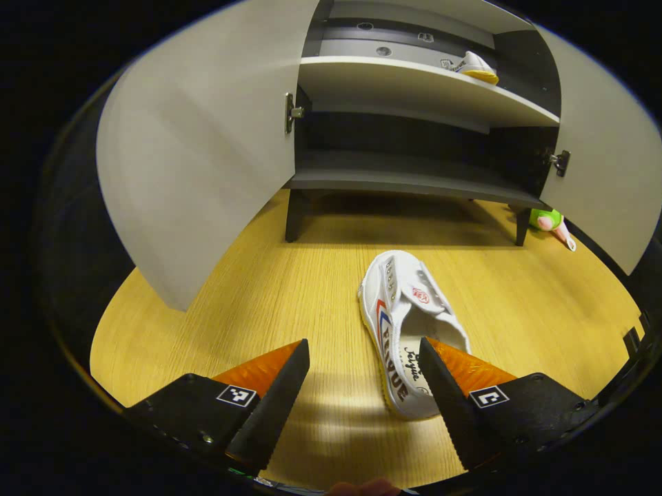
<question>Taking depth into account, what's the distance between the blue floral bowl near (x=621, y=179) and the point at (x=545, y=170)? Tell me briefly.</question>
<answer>The camera can't see the blue floral bowl from here.</answer>
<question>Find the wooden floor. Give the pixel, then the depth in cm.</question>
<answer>(x=263, y=303), 27.7 centimeters</answer>
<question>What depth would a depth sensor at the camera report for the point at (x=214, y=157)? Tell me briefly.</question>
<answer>Measured from the camera, the point at (x=214, y=157) is 12.3 centimeters away.</answer>
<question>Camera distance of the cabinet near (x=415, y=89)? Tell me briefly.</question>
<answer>The range from the camera to the cabinet near (x=415, y=89) is 27.9 centimeters.</answer>
